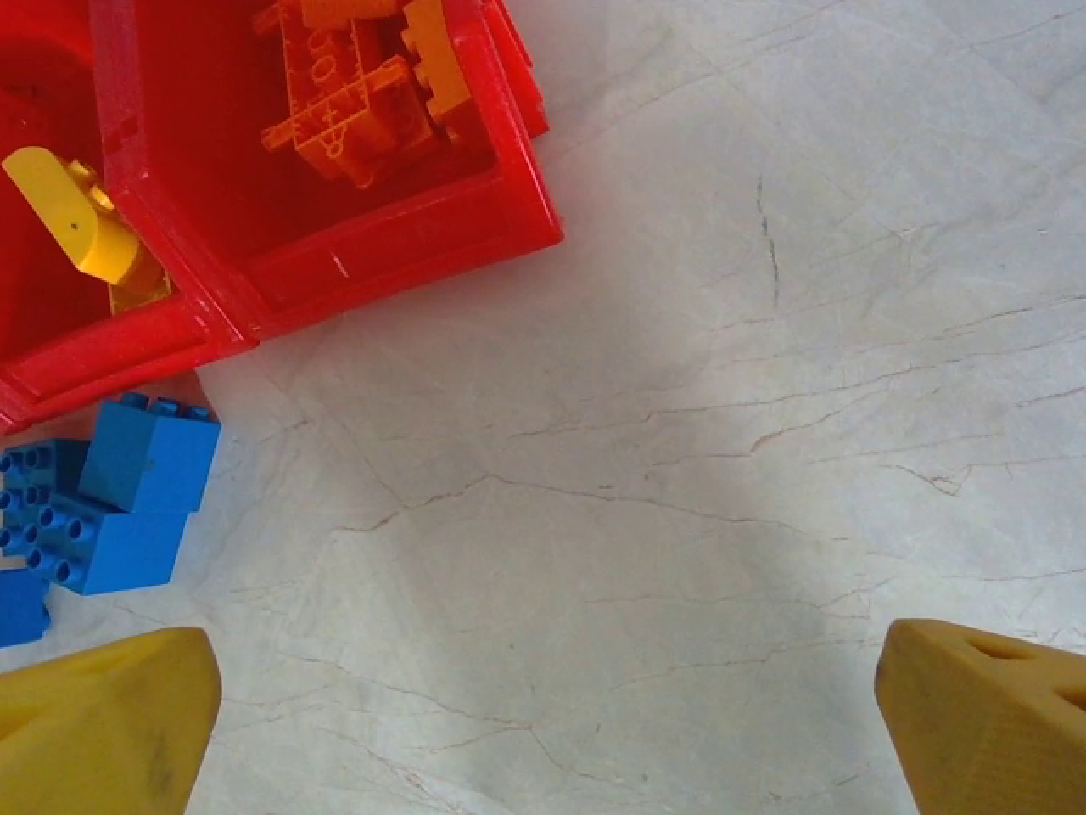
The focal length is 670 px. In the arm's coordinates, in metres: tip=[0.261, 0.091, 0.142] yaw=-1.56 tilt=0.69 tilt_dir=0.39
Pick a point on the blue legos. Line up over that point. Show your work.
Blue legos: pixel (119, 511)
Spot straight below the gripper: (665, 584)
Error right in the image ≈ -0.201 m
Error up in the image ≈ 0.026 m
Image right, in the arm's axes = (cos(yaw), sin(yaw)) = (cos(-1.56), sin(-1.56)) = (0.011, -1.000)
Image up, in the arm's axes = (-sin(yaw), cos(yaw)) = (1.000, 0.011)
Move = error right * image right + error up * image up = -0.201 * (0.011, -1.000) + 0.026 * (1.000, 0.011) = (0.024, 0.201) m
Goal = tip + move = (0.261, 0.091) + (0.024, 0.201) = (0.285, 0.292) m
Distance to move = sqrt(0.024^2 + 0.201^2) = 0.202 m
Lined up before moving (within 0.02 m)? 0.202 >= 0.02, so no
